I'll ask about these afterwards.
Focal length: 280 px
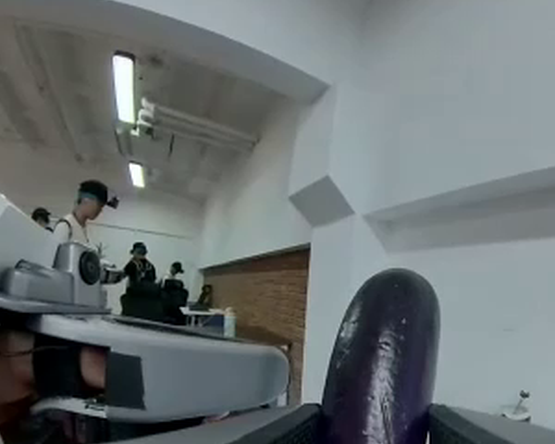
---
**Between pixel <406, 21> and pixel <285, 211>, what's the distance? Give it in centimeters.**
153 cm

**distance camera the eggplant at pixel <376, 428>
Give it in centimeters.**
8 cm

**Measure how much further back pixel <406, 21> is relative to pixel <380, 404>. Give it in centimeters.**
116 cm

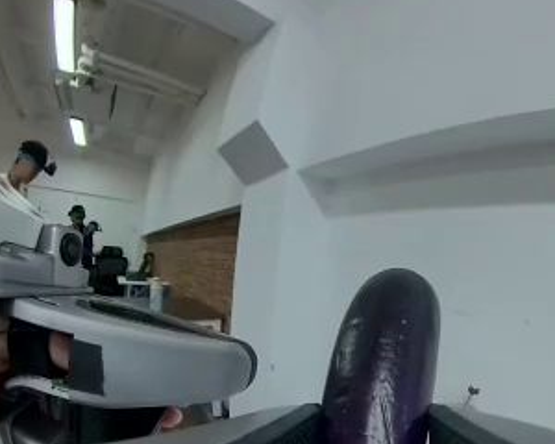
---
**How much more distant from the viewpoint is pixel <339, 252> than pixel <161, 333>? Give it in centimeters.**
94 cm

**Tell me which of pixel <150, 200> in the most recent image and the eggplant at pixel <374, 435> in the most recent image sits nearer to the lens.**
The eggplant at pixel <374, 435> in the most recent image

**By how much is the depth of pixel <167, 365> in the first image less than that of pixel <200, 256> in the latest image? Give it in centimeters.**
260 cm

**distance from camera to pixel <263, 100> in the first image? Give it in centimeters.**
342 cm

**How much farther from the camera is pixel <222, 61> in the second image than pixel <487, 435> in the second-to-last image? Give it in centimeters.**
296 cm

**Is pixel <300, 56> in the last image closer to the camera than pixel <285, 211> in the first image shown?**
Yes

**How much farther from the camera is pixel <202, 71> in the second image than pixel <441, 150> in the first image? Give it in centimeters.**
253 cm

